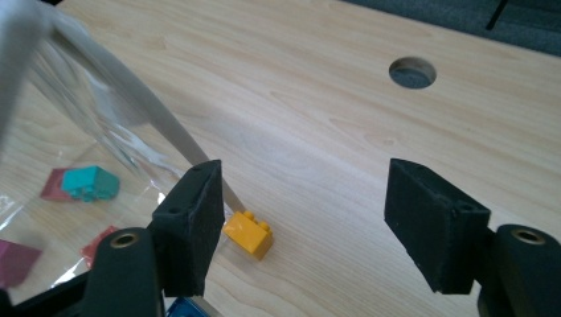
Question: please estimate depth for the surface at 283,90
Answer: I'd say 32.3 cm.

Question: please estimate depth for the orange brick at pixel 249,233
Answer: I'd say 21.6 cm.

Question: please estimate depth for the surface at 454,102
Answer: I'd say 29.0 cm.

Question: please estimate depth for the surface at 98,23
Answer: I'd say 43.3 cm.

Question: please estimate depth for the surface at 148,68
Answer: I'd say 36.8 cm.

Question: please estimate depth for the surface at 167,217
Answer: I'd say 6.7 cm.

